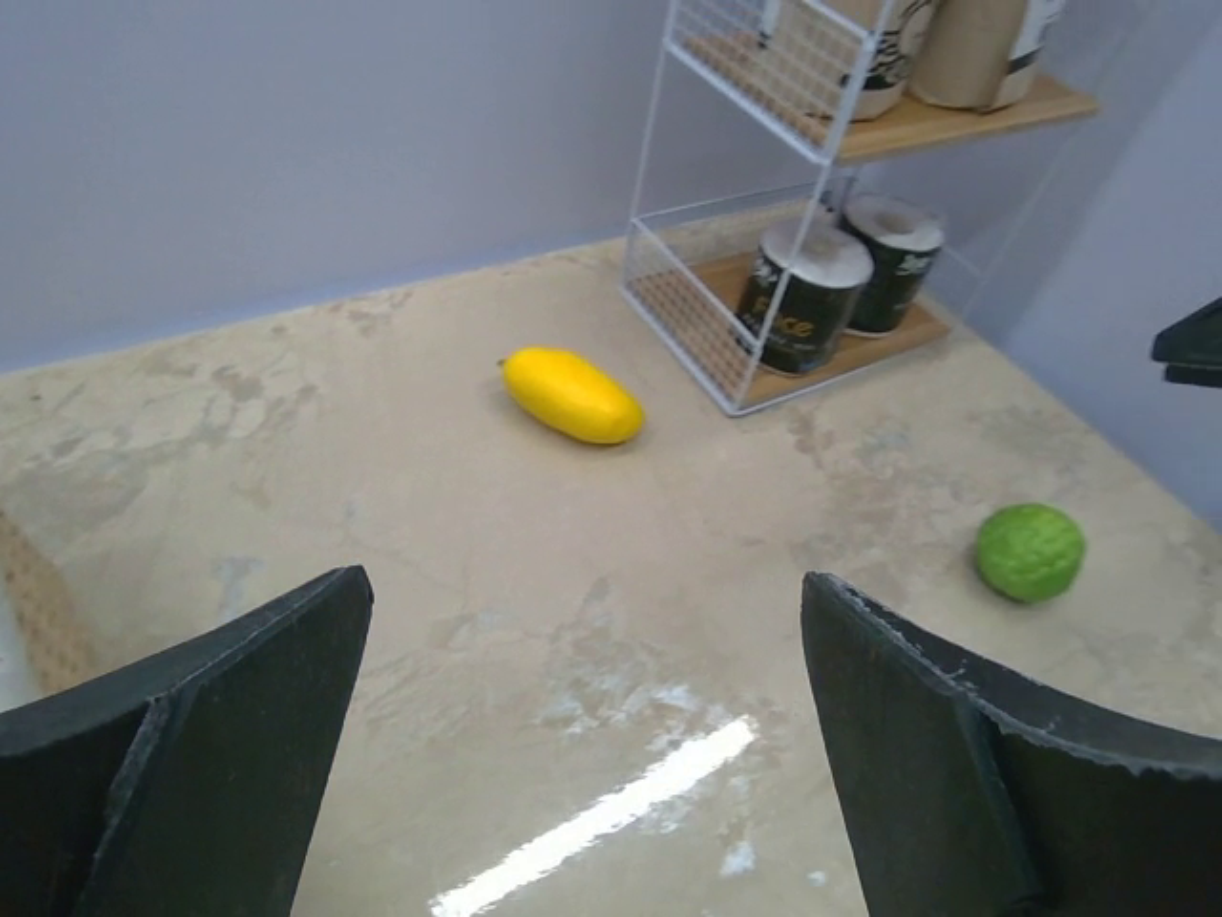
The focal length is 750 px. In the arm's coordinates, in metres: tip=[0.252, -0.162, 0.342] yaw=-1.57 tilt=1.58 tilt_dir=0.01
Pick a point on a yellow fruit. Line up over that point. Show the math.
Yellow fruit: at (558, 386)
Going straight down, the gripper lands: below the picture
Gap right in the picture ≈ 0.002 m
Gap up in the picture ≈ 0.353 m
Picture right, in the arm's axes = (cos(yaw), sin(yaw)) = (cos(-1.57), sin(-1.57)) = (0.001, -1.000)
Picture up, in the arm's axes = (-sin(yaw), cos(yaw)) = (1.000, 0.001)
Move = gap right × picture right + gap up × picture up = 0.002 × (0.001, -1.000) + 0.353 × (1.000, 0.001) = (0.353, -0.002) m
Goal = tip + move = (0.252, -0.162) + (0.353, -0.002) = (0.605, -0.164) m
Distance to move = √(0.353² + (-0.002)²) = 0.353 m
Already lined up (within 0.02 m)? 0.353 ≥ 0.02, so no
